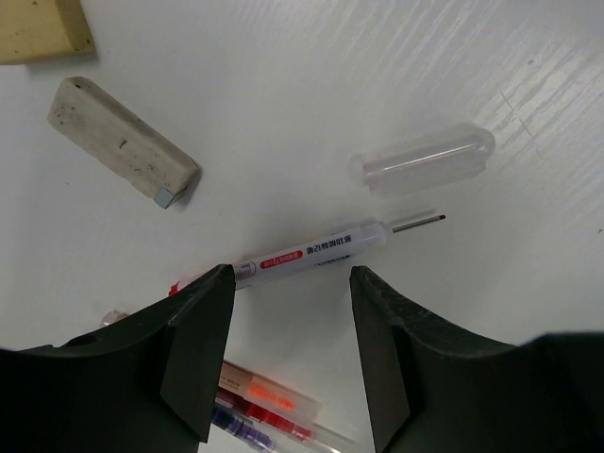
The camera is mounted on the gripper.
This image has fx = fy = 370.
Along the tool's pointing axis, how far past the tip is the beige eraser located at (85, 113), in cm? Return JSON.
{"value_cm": 3.6}
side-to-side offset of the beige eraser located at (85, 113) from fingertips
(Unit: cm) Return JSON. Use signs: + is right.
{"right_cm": -7.4}
